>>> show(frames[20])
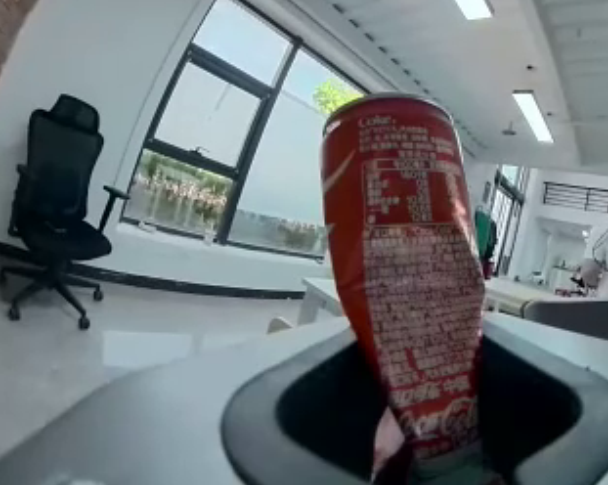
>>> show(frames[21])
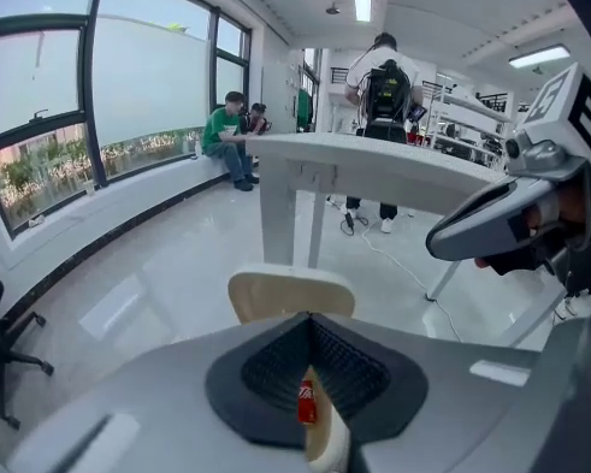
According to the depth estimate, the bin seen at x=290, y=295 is 0.8 ft from the camera.
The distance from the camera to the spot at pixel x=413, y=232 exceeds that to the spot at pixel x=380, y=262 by 1.1 ft.
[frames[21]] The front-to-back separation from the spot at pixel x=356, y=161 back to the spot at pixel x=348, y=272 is 2.9 ft.
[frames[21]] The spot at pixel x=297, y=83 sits 9.6 ft from the camera.
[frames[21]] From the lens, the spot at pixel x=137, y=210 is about 4.6 ft away.
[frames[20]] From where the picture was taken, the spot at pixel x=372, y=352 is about 0.3 ft away.
